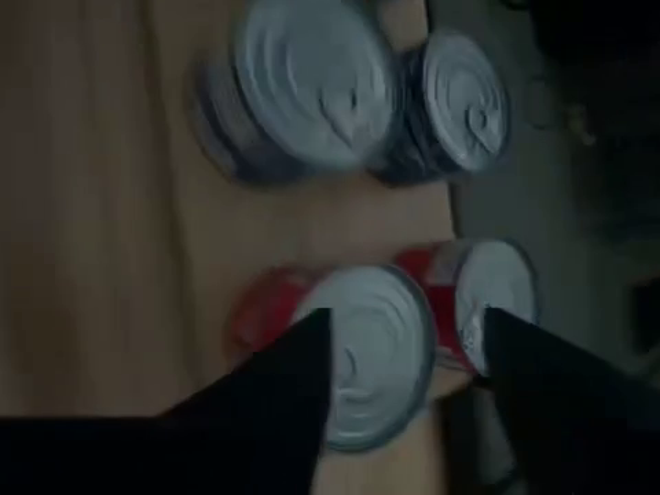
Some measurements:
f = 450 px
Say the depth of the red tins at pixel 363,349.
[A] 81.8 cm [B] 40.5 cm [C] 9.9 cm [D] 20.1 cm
[D] 20.1 cm
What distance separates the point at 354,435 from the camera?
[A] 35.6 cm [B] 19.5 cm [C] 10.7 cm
[B] 19.5 cm
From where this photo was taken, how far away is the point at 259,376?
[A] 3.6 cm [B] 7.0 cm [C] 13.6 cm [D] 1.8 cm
[B] 7.0 cm
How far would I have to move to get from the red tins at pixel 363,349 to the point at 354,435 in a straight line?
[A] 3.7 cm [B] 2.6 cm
[A] 3.7 cm
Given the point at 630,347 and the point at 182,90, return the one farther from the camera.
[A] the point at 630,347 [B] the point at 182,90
[A] the point at 630,347
